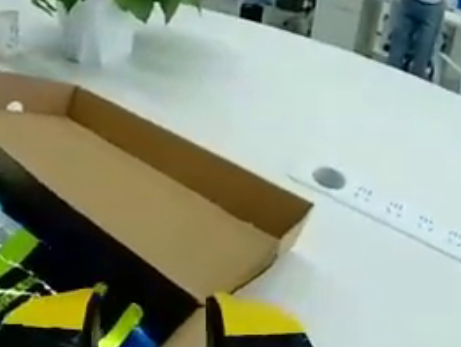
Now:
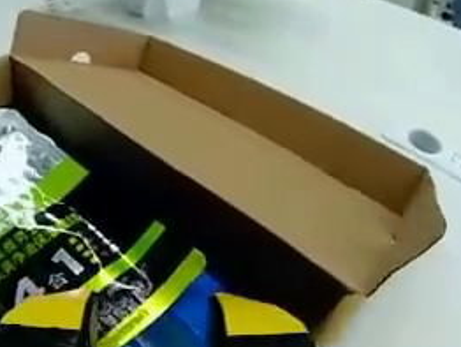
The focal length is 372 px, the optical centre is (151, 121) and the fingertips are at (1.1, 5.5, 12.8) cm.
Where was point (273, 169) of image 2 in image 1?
[170, 209]
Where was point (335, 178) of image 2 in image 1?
[232, 215]
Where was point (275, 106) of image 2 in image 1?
[184, 153]
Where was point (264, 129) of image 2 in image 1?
[177, 174]
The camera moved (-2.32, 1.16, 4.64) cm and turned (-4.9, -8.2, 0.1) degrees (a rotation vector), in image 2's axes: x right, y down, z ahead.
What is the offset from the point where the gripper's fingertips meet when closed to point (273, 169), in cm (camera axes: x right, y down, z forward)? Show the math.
In image 1: (170, 209)
Lens distortion: too large to triangulate
Estimated depth ~ 21.9 cm
Right of the camera ~ 7.5 cm
Down from the camera ~ 3.0 cm
Offset = (right, down, depth) - fingertips = (7.5, 3.0, 21.9) - (1.1, 5.5, 12.8) = (6.4, -2.5, 9.1) cm
Would the fingertips close on that exact spot? no
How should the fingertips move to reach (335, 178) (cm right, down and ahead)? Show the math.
In image 1: (232, 215)
Lens distortion: too large to triangulate
Estimated depth ~ 25.4 cm
Right of the camera ~ 13.9 cm
Down from the camera ~ 4.3 cm
Offset = (right, down, depth) - fingertips = (13.9, 4.3, 25.4) - (1.1, 5.5, 12.8) = (12.8, -1.2, 12.6) cm
Would the fingertips close on that exact spot? no
